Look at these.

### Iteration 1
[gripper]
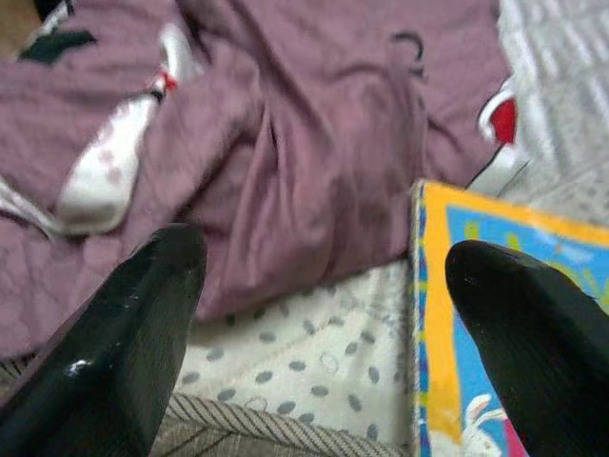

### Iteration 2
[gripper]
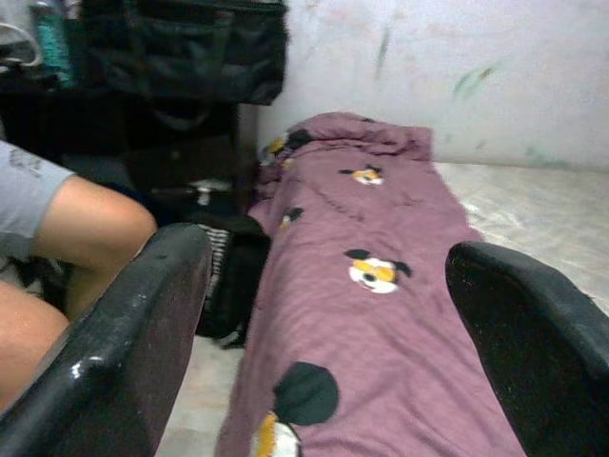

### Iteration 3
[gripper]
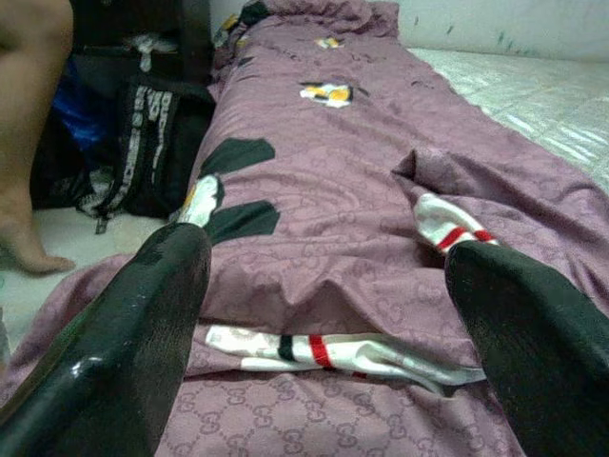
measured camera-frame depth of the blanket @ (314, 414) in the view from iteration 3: 0.181 metres
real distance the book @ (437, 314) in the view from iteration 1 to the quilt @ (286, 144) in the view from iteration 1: 0.124 metres
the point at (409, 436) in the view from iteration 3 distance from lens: 0.175 metres
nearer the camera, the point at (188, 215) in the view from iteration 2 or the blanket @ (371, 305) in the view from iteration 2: the blanket @ (371, 305) in the view from iteration 2
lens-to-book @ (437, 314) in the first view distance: 0.214 metres
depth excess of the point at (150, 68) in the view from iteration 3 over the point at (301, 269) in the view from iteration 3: 0.778 metres
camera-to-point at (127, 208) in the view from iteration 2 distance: 0.656 metres
